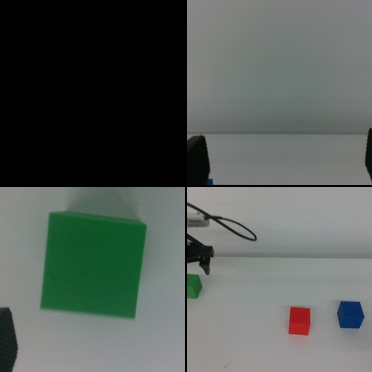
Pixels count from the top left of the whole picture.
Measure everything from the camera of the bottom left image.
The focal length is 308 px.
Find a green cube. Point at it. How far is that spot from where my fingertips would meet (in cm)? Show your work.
Where the fingertips would meet: pixel (134, 324), depth ≈ 11.9 cm
Green cube: pixel (93, 265), depth ≈ 15.6 cm
Forward = object depth - fingertip depth = 15.6 - 11.9 = 3.7 cm
Right of the fingertips ≈ -2.0 cm
Down from the fingertips ≈ -2.1 cm
Total distance = sqrt(forward^2 + right^2 + down^2) = sqrt(3.7^2 + (-2.0)^2 + (-2.1)^2) = 4.7 cm
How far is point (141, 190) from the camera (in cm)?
20.3
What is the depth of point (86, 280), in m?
0.157
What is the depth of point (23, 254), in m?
0.207
